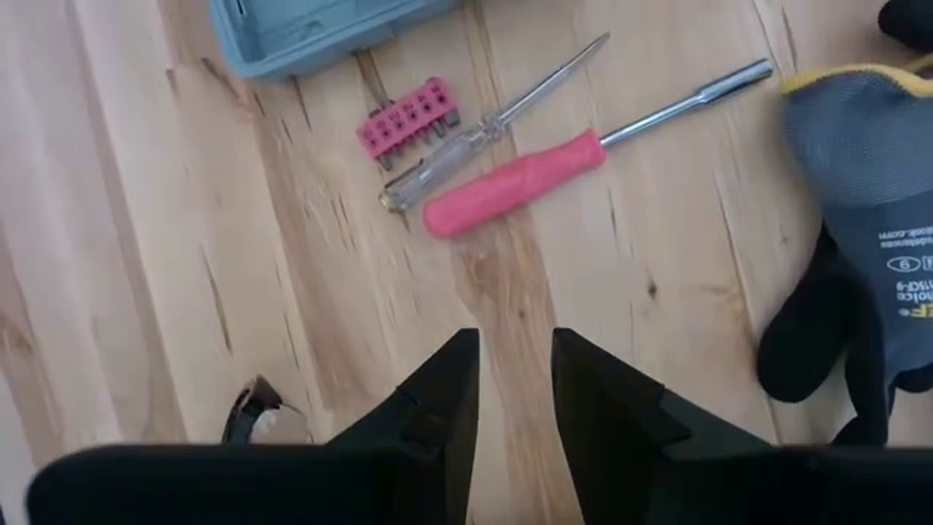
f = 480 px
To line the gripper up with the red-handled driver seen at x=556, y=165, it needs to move 2.8 cm to the right.
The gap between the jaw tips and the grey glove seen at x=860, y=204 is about 16.9 cm.
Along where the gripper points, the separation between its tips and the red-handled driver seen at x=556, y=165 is 11.5 cm.
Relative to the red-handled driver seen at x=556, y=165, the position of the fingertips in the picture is lower.
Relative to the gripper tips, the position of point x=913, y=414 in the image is lower.
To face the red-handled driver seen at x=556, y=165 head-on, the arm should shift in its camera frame up.
